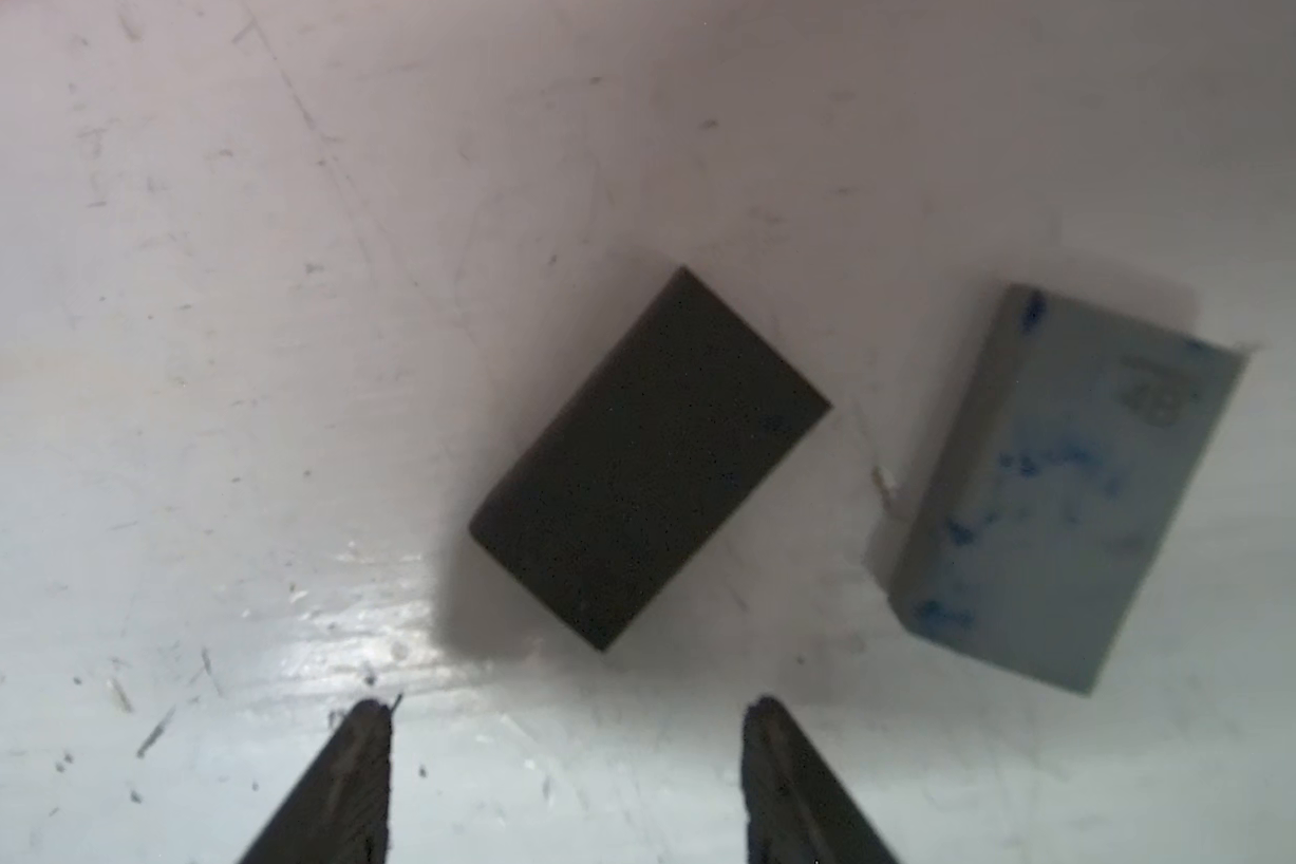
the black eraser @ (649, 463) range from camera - 9.7cm
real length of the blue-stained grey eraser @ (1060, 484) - 4.4cm
